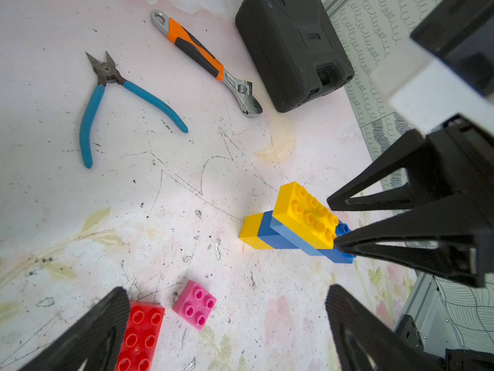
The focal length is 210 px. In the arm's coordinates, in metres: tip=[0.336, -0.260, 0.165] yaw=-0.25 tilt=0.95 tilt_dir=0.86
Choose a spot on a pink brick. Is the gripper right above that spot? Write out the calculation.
Pink brick: at (195, 303)
Spot straight below the gripper: (153, 278)
Error right in the picture: about 0.041 m
Error up in the picture: about -0.023 m
Picture right, in the arm's axes = (cos(yaw), sin(yaw)) = (cos(-0.25), sin(-0.25)) = (0.969, -0.247)
Picture up, in the arm's axes = (-sin(yaw), cos(yaw)) = (0.247, 0.969)
Move = error right * picture right + error up * picture up = 0.041 * (0.969, -0.247) + (-0.023) * (0.247, 0.969) = (0.034, -0.032) m
Goal = tip + move = (0.336, -0.260) + (0.034, -0.032) = (0.370, -0.292) m
Distance to move = sqrt(0.034^2 + (-0.032)^2) = 0.047 m
Lined up (within 0.02 m)? 0.047 >= 0.02, so no
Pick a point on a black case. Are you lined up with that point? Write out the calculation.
Black case: at (286, 30)
Spot straight below the gripper: (153, 278)
Error right in the picture: about 0.157 m
Error up in the picture: about 0.351 m
Picture right, in the arm's axes = (cos(yaw), sin(yaw)) = (cos(-0.25), sin(-0.25)) = (0.969, -0.247)
Picture up, in the arm's axes = (-sin(yaw), cos(yaw)) = (0.247, 0.969)
Move = error right * picture right + error up * picture up = 0.157 * (0.969, -0.247) + 0.351 * (0.247, 0.969) = (0.239, 0.301) m
Goal = tip + move = (0.336, -0.260) + (0.239, 0.301) = (0.575, 0.041) m
Distance to move = sqrt(0.239^2 + 0.301^2) = 0.384 m
Lined up (within 0.02 m)? 0.384 >= 0.02, so no
